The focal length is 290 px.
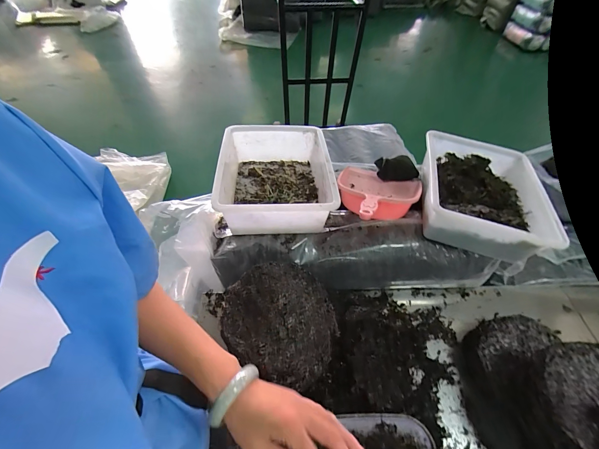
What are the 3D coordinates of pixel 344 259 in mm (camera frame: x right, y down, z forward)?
(109, 84, 707)

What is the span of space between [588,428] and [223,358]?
0.591 metres

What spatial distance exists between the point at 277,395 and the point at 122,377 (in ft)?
0.523

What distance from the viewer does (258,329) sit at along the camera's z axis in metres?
0.514

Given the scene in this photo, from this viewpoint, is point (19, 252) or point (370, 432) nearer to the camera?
point (19, 252)

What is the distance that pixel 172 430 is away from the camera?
0.386 m

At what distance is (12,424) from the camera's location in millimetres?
164

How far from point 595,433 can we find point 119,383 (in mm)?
690

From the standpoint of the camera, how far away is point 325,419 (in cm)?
32.1

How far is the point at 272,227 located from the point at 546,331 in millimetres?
661

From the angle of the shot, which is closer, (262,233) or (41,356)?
(41,356)

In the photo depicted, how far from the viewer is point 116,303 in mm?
250

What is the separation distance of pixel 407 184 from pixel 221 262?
545 mm

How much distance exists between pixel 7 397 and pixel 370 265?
25.42 inches

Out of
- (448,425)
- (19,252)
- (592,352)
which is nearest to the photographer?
(19,252)

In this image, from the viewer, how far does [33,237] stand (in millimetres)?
190

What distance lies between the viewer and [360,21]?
1.589 meters

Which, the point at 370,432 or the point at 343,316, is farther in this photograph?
the point at 343,316

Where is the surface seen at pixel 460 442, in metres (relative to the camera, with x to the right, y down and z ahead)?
(0.327, 0.441, 0.587)

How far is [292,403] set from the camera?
0.319m

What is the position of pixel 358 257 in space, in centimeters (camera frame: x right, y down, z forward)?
(14.6, 8.0, 71.2)

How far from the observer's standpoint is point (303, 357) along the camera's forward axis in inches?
19.04

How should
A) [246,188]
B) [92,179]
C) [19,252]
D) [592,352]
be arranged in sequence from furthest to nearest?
[246,188]
[592,352]
[92,179]
[19,252]
